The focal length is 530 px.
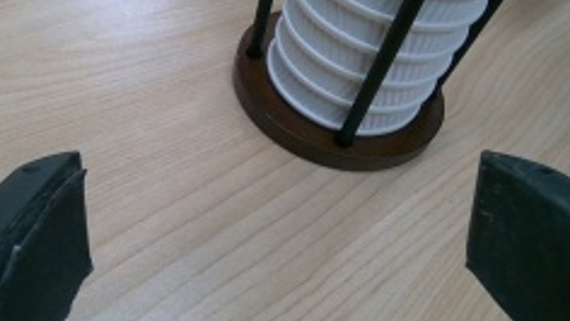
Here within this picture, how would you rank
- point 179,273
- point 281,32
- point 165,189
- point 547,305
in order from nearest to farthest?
point 547,305, point 179,273, point 165,189, point 281,32

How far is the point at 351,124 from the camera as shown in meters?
0.227

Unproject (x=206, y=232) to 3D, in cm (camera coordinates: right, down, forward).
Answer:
(-3.1, 2.8, 20.5)

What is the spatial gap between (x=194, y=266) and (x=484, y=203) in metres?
0.123

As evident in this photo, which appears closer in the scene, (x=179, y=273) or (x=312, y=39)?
(x=179, y=273)

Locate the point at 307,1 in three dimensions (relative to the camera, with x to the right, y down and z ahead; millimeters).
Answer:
(8, -64, 213)

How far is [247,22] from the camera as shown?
29.4cm

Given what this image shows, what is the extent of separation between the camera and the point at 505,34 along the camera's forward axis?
1.170 feet

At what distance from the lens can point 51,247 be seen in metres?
0.079

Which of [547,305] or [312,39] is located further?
[312,39]

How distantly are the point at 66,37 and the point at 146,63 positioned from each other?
43 millimetres

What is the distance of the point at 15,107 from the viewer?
0.708 feet

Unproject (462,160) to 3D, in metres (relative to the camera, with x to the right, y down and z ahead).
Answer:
(0.086, 0.000, 0.270)

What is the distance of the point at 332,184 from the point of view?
0.778ft

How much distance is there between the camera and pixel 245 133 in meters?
0.242

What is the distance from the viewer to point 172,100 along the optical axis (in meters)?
0.243

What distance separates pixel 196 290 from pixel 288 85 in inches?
4.04

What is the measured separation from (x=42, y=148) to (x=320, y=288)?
12.6 cm

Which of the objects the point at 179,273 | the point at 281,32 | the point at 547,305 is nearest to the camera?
the point at 547,305

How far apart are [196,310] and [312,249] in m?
0.054

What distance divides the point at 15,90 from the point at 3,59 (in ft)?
0.073

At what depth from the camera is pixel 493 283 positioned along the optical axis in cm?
9.7
